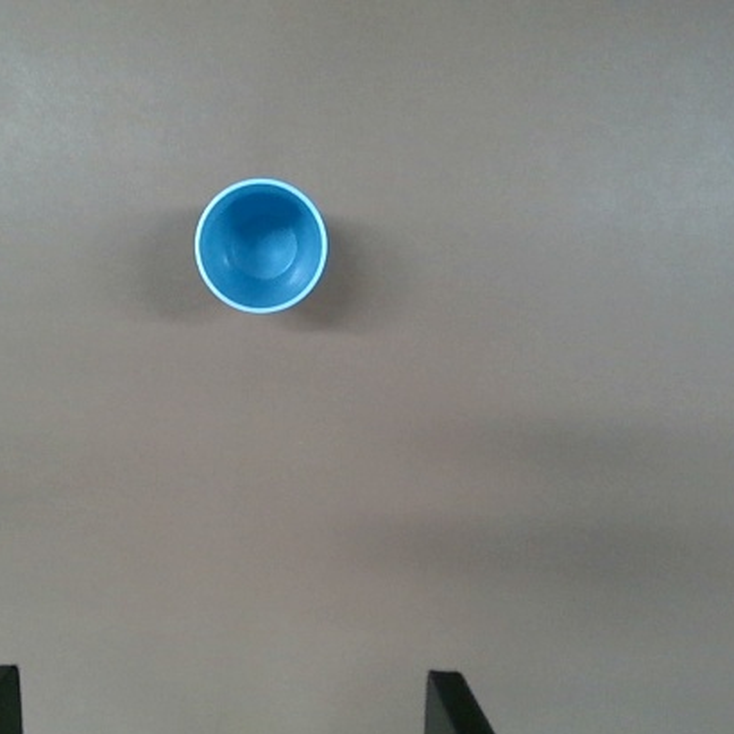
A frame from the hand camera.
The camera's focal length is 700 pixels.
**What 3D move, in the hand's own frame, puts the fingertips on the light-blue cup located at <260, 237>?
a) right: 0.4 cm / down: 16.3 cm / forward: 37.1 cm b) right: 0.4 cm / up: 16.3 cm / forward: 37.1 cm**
b

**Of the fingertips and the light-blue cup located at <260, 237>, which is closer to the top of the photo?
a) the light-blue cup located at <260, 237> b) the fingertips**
a

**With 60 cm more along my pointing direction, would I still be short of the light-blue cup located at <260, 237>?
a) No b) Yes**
a

